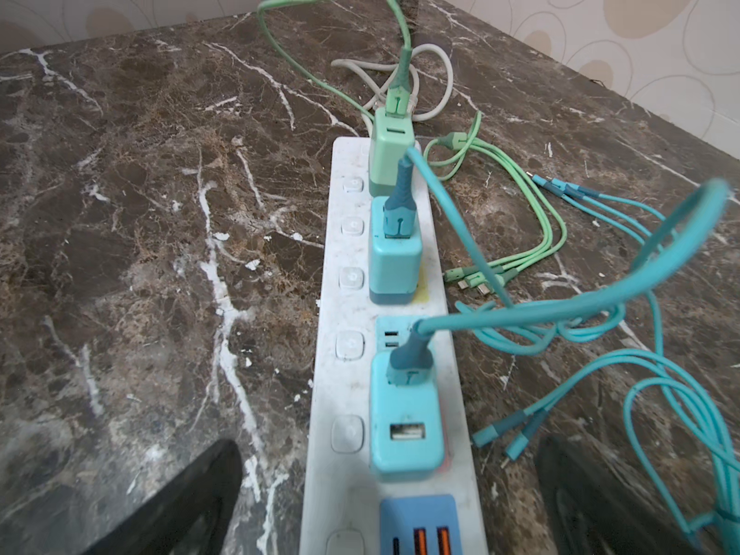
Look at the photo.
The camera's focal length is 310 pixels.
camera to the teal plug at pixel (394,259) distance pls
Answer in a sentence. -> The estimated depth of the teal plug at pixel (394,259) from the camera is 16.3 cm.
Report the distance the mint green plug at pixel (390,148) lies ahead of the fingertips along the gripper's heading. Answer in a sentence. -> The gripper's remaining advance to be level with the mint green plug at pixel (390,148) is 14.9 cm.
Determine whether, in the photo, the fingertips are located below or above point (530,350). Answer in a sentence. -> The fingertips appear below point (530,350) in the photo.
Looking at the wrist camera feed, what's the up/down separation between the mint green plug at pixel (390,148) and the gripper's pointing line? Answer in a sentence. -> Viewed through the wrist-mounted camera, the mint green plug at pixel (390,148) is displaced vertically from the gripper's boresight by 6.7 cm up.
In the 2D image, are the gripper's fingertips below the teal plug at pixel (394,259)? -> Yes.
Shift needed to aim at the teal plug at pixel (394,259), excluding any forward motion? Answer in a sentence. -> Depth aside, aligning with the teal plug at pixel (394,259) needs a move of 0.2 cm right and 2.2 cm up.
